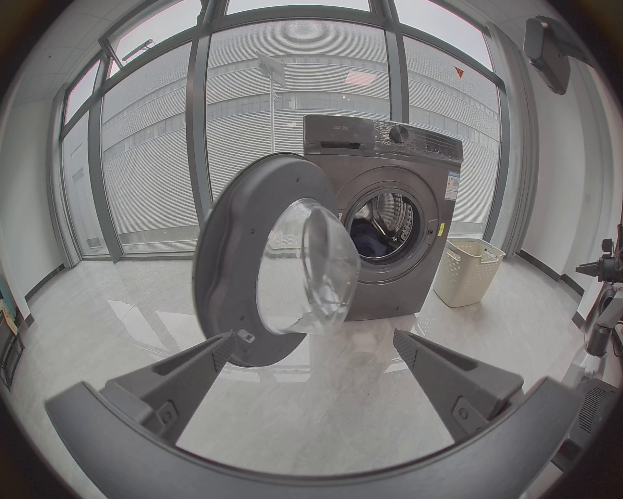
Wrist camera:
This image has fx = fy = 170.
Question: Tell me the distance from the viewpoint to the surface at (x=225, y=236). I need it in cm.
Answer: About 19.0 centimetres from the camera.

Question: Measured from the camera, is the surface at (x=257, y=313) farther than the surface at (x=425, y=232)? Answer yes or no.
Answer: no

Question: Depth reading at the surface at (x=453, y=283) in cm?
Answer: Close to 74.7 centimetres.

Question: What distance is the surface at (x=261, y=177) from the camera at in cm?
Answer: 20.6 centimetres, roughly.

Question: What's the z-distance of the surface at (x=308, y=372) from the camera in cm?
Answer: About 54.6 centimetres from the camera.

